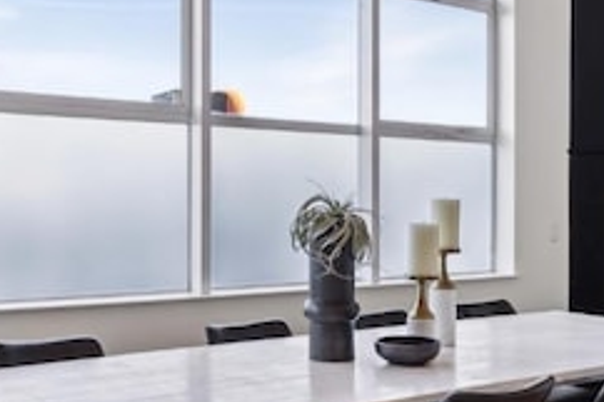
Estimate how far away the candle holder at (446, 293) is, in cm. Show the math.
Opposite edges: (445, 250), (444, 346)
Real size ≈ 34.0 cm
Apparent size = √((445 - 444)² + (346 - 250)²) = 96 px
Focal length ≈ 790 px
Distance = focal length · real size / apparent size = 790 · 34.0 / 96 = 279.8 cm
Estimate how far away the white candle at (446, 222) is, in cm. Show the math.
Opposite edges: (446, 198), (446, 253)
Real size ≈ 19.1 cm
Apparent size = 253 - 198 = 55 px
Distance = focal length · real size / apparent size = 790 · 19.1 / 55 = 274.3 cm
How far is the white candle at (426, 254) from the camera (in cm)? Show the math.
Opposite edges: (424, 221), (424, 279)
Real size ≈ 19.2 cm
Apparent size = 279 - 221 = 58 px
Distance = focal length · real size / apparent size = 790 · 19.2 / 58 = 261.5 cm
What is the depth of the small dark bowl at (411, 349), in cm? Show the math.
Opposite edges: (374, 349), (441, 349)
Real size ≈ 21.2 cm
Apparent size = 441 - 374 = 67 px
Distance = focal length · real size / apparent size = 790 · 21.2 / 67 = 250.0 cm
